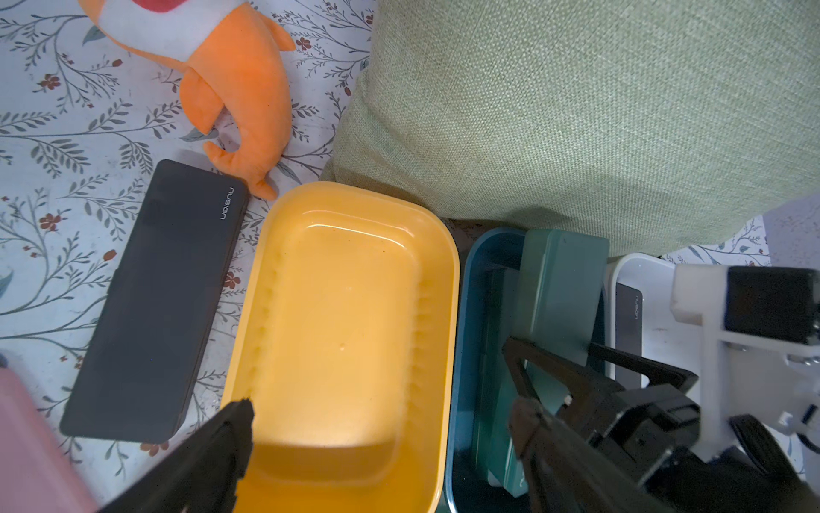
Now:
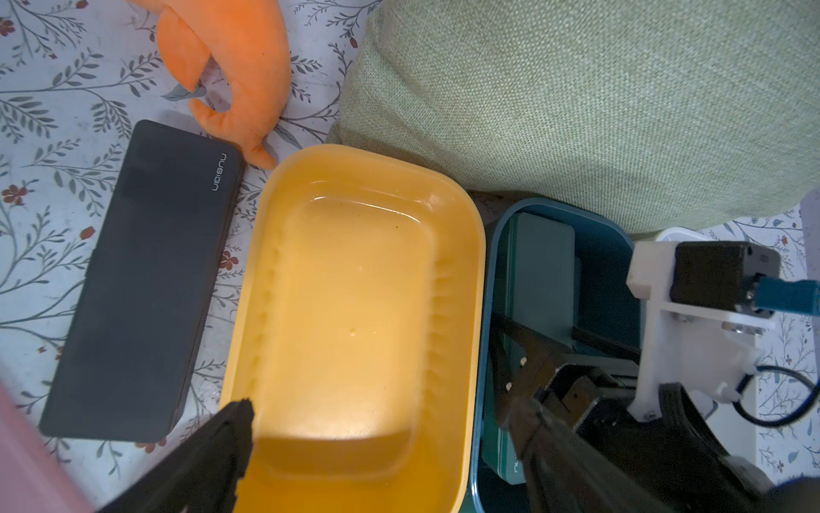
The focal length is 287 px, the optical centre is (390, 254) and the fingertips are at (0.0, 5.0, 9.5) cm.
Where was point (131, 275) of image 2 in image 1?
[147, 292]
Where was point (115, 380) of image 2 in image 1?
[128, 385]
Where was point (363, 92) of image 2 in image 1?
[353, 137]
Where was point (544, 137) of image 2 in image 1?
[503, 177]
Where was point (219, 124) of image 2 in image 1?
[229, 162]
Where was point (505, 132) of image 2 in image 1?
[470, 172]
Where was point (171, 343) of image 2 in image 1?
[178, 353]
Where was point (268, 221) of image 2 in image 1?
[268, 246]
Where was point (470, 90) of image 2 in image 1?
[439, 139]
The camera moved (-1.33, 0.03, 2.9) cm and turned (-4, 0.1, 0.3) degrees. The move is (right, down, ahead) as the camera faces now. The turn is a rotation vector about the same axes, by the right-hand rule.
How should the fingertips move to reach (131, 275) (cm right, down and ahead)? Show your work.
In image 1: (147, 292)
Lens distortion: small
With the camera's turn undone = (147, 292) rotated by (4, -0.1, -0.3) degrees = (148, 273)
Shift in x = 148 − 131 = 17 px
Pixels from centre = 148 − 390 = -242 px
Depth = (focal length × move right − pixels from centre × move ahead) / shift = (287 × (-1.33) − (-242) × 2.9) / 17 = (-381.71 − (-701.8)) / 17 = 320.09 / 17 = 18.8 cm
Right of the camera = (x − centre x) × depth / focal length = (131 − 390) × 18.8 / 287 = -17.0 cm
Down from the camera = (y − centre y) × depth / focal length = (275 − 254) × 18.8 / 287 = 1.4 cm
Offset = (right, down, depth) − fingertips = (-17.0, 1.4, 18.8) − (0.0, 5.0, 9.5) = (-17.0, -3.6, 9.3) cm
Between the fingers? no
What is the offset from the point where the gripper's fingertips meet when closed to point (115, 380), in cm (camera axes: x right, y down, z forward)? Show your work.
In image 1: (128, 385)
Lens distortion: small
With the camera's turn undone = (128, 385) rotated by (4, -0.1, -0.3) degrees = (135, 363)
Shift in x = 135 − 115 = 20 px
Pixels from centre = 135 − 390 = -255 px
Depth = (focal length × move right − pixels from centre × move ahead) / shift = (287 × (-1.33) − (-255) × 2.9) / 20 = (-381.71 − (-739.5)) / 20 = 357.79 / 20 = 17.9 cm
Right of the camera ≈ -17.1 cm
Down from the camera ≈ 7.4 cm
Offset = (right, down, depth) − fingertips = (-17.1, 7.4, 17.9) − (0.0, 5.0, 9.5) = (-17.1, 2.4, 8.4) cm
Between the fingers? no
